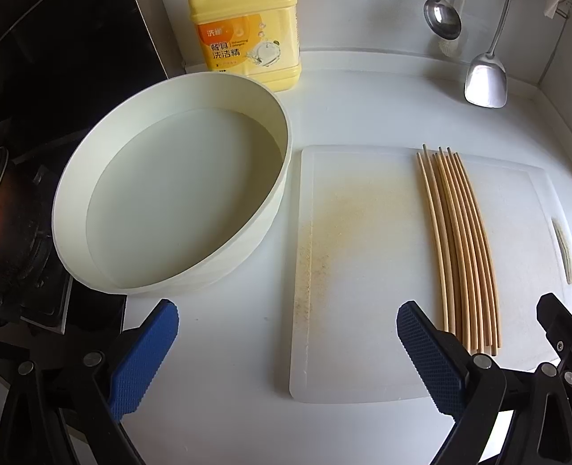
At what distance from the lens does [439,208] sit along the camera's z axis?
27.3cm

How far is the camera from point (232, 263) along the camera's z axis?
234 millimetres

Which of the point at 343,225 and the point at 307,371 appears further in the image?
the point at 343,225

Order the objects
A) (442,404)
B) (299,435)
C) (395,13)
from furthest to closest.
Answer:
1. (395,13)
2. (299,435)
3. (442,404)

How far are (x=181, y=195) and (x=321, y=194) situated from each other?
15.8 centimetres

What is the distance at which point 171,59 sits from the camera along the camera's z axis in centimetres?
34.4

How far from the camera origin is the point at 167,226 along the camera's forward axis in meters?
0.281

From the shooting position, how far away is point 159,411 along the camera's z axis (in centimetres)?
22.5

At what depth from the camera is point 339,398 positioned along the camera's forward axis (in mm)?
218

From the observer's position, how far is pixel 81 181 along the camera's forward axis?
0.280m

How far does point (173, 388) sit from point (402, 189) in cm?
33.3

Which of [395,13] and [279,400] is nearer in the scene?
[279,400]

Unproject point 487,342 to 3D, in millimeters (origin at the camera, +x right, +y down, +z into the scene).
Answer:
(200, 111, 201)

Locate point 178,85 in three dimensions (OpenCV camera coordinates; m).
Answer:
(-0.146, -0.197, 0.310)

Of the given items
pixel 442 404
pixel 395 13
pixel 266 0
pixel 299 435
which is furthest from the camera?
pixel 395 13

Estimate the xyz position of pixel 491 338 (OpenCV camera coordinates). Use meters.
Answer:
(0.203, 0.107, 0.201)

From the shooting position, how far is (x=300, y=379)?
229mm

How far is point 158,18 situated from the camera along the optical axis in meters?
0.277

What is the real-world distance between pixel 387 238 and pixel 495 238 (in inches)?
5.71

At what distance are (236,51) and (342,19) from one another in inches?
7.20

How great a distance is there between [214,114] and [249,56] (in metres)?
0.095

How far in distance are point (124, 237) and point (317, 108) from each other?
0.309m

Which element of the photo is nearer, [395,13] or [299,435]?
[299,435]
